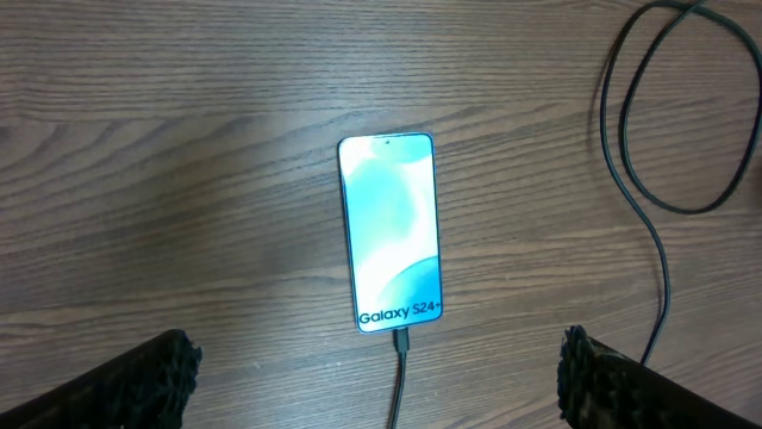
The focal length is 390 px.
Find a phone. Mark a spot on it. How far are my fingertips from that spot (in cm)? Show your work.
Where the fingertips would meet: at (378, 352), depth ≈ 9.5 cm
Phone: at (385, 161), depth ≈ 30.0 cm
Forward = object depth - fingertip depth = 30.0 - 9.5 = 20.5 cm
Right of the fingertips ≈ 0.3 cm
Down from the fingertips ≈ -7.5 cm
Distance = √(forward² + right² + down²) = √(20.5² + 0.3² + (-7.5)²) = 21.8 cm
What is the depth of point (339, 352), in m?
0.323
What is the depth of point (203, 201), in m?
0.279
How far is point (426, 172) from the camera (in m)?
0.309
